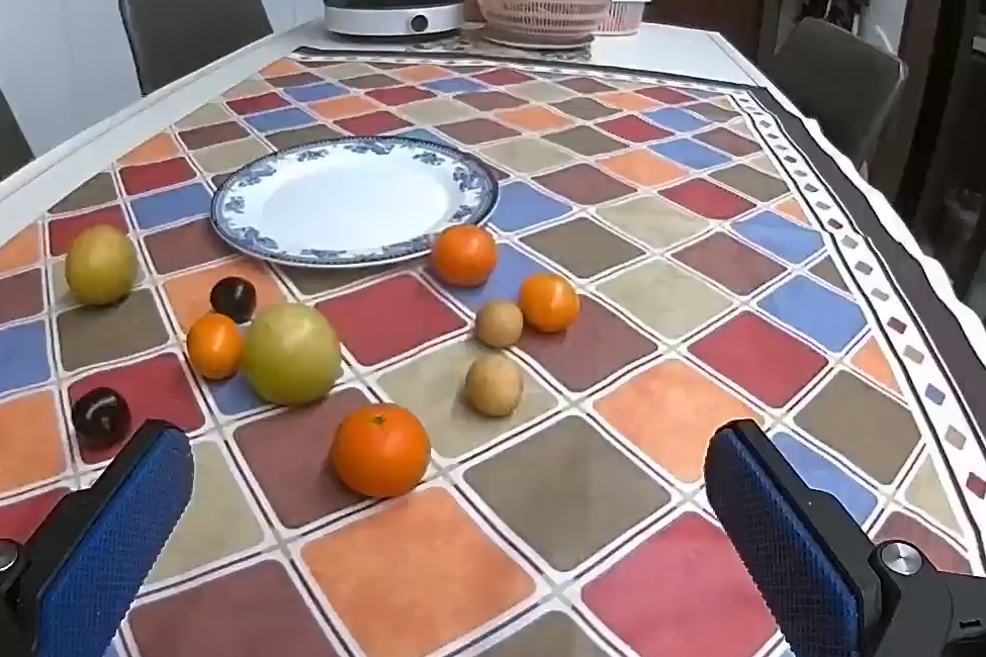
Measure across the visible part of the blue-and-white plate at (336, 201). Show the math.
Real size ≈ 21.2 cm
Edge pixels: (212, 209), (497, 195)
Size in pixels = sqrt((497 - 212)^2 + (209 - 195)^2) = 285 px
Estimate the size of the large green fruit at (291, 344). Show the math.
Real size ≈ 4.7 cm
Edge pixels: (291, 303), (291, 404)
Size in pixels = 404 - 303 = 101 px
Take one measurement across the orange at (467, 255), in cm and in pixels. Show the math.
Real size ≈ 3.8 cm
Edge pixels: (431, 255), (496, 255)
Size in pixels = 496 - 431 = 65 px
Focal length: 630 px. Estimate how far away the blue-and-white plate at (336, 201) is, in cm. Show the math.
Depth = focal length * real size / size in pixels = 630 * 21.2 / 285 = 46.9 cm
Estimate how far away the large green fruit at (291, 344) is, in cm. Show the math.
Depth = focal length * real size / size in pixels = 630 * 4.7 / 101 = 29.3 cm
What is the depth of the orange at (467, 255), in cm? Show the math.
Depth = focal length * real size / size in pixels = 630 * 3.8 / 65 = 36.8 cm
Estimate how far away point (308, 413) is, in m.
0.284
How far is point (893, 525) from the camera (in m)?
0.209
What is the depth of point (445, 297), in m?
0.370
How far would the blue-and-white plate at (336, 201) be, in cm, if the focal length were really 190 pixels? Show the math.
Depth = focal length * real size / size in pixels = 190 * 21.2 / 285 = 14.1 cm
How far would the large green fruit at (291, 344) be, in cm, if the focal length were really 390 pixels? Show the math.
Depth = focal length * real size / size in pixels = 390 * 4.7 / 101 = 18.1 cm
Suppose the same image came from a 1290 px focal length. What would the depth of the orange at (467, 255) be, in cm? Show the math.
Depth = focal length * real size / size in pixels = 1290 * 3.8 / 65 = 75.4 cm
